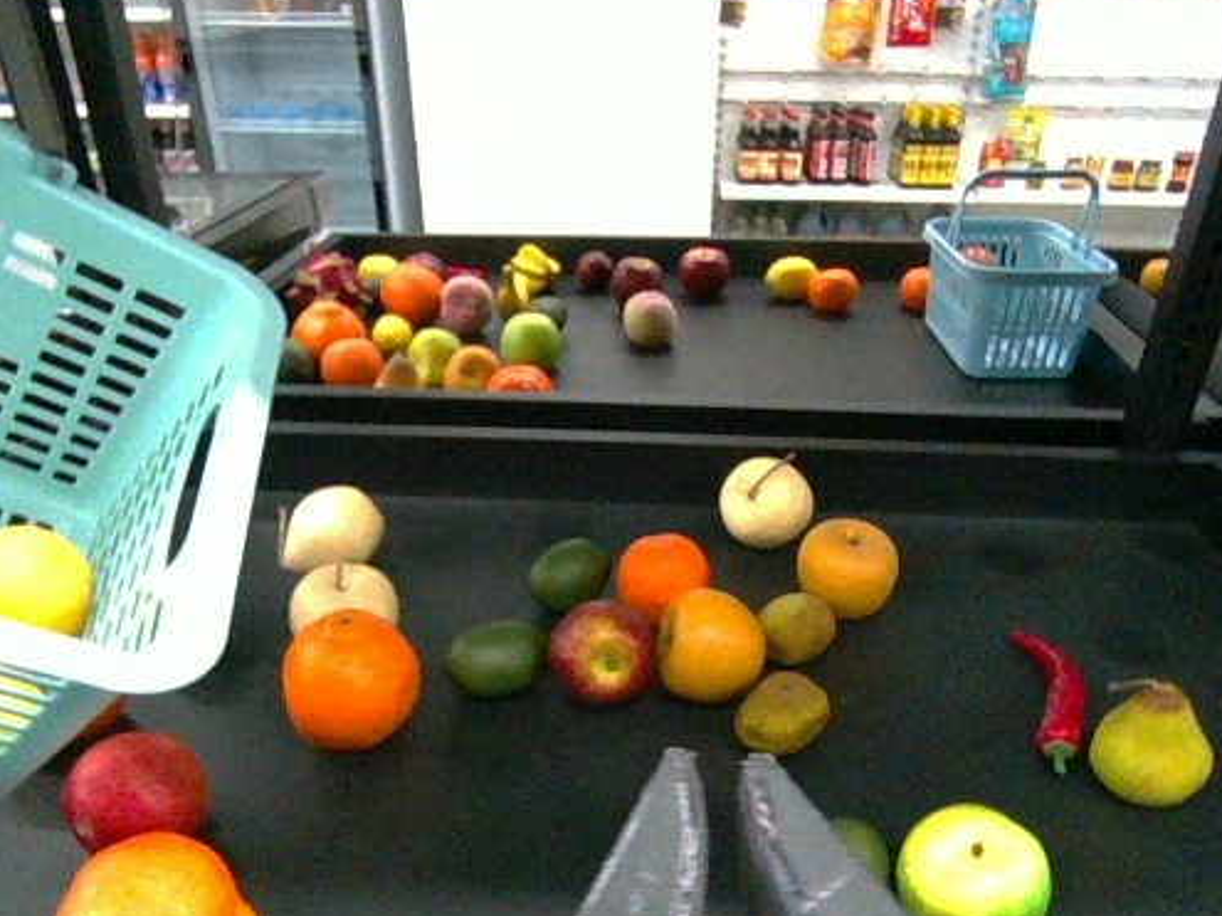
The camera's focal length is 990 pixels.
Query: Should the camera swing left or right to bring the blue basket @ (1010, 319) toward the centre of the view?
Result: right
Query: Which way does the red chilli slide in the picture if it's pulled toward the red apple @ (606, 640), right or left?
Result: left
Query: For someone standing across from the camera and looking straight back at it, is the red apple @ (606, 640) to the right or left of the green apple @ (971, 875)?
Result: right
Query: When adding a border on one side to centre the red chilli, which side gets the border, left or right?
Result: right
